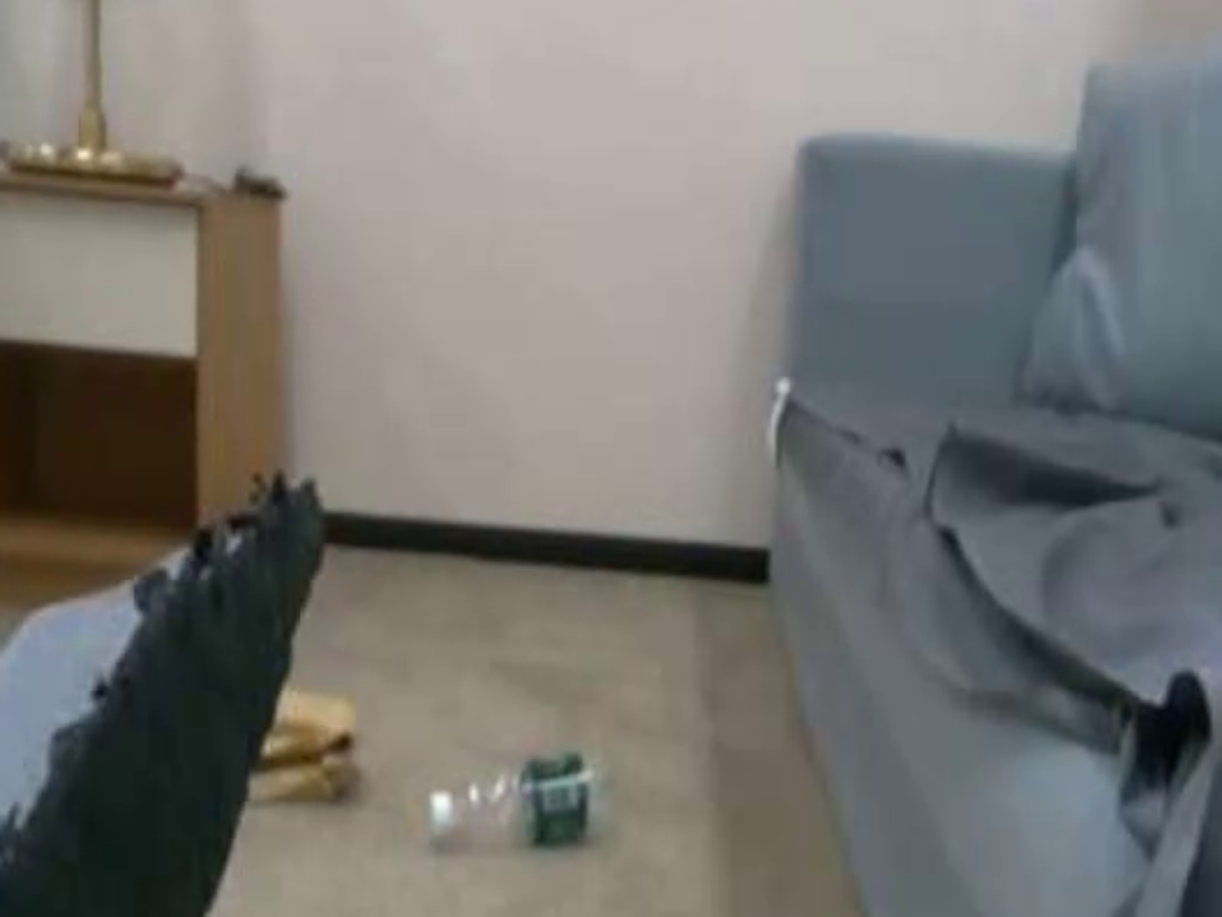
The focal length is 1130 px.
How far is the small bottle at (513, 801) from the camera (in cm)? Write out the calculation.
Actual span: about 16.2 cm
Edge pixels: (430, 805), (598, 798)
Span in the image = sqrt((598 - 430)^2 + (805 - 798)^2) = 168 px
Distance = focal length * actual span / span in the image = 1130 * 16.2 / 168 = 109.0 cm
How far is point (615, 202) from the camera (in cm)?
185.2
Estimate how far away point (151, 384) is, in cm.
173.7
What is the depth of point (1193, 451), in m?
1.186
